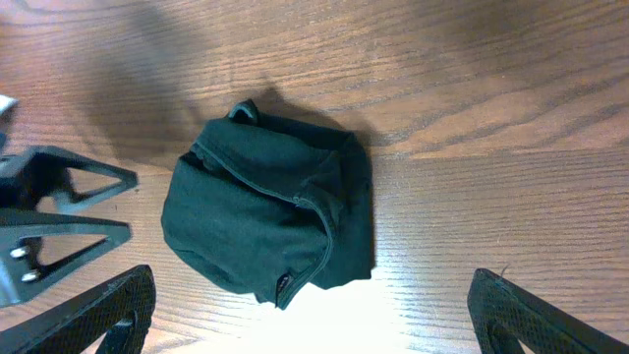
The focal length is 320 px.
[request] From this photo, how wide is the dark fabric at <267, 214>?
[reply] about 0.173 m
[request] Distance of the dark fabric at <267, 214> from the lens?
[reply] about 0.237 m
